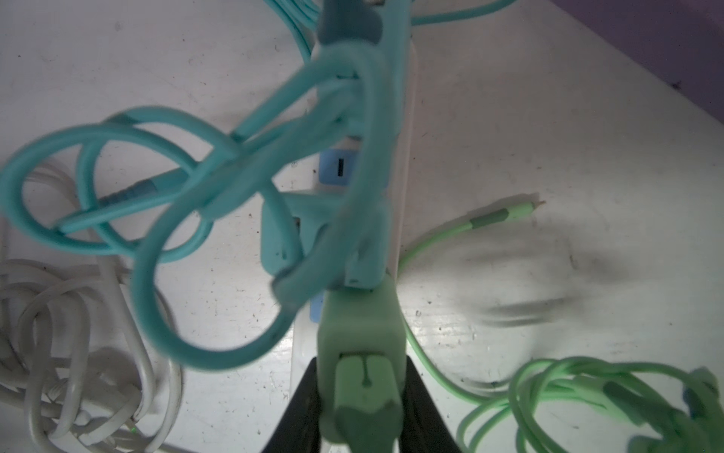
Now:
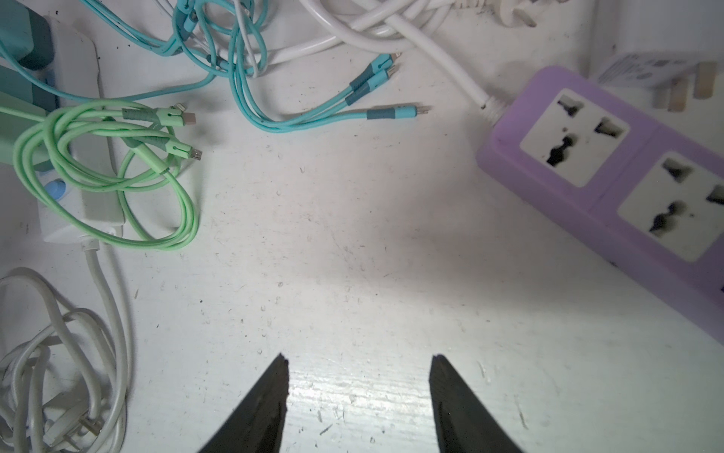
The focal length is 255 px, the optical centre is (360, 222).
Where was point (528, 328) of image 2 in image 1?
[581, 169]
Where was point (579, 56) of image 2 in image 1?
out of view
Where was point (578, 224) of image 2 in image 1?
[656, 29]
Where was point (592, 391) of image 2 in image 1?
[640, 222]
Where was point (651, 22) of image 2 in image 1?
out of view
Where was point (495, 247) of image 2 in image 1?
[549, 84]
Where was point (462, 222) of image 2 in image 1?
[512, 59]
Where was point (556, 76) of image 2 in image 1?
out of view
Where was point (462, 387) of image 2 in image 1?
on the gripper
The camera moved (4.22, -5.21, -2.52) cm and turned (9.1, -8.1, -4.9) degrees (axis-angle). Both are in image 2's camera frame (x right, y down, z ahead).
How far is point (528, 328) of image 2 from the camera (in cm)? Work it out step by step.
Same point in image 1: (581, 169)
Lens distortion: small
With the camera's turn undone = (581, 169) rotated by (-9.1, 8.1, 4.9) degrees = (652, 229)
Disparity in x = 652 - 528 = 124 px
Pixels from centre = 652 - 360 = 292 px
Depth = (focal length * move right - pixels from centre * move ahead) / disparity = (255 * 4.22 - 292 * (-2.52)) / 124 = (1076.1 - (-735.84)) / 124 = 1811.94 / 124 = 14.6 cm
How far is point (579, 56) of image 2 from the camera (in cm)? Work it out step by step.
Same point in image 1: out of view, so can't triangulate
Depth by eye: about 14.8 cm
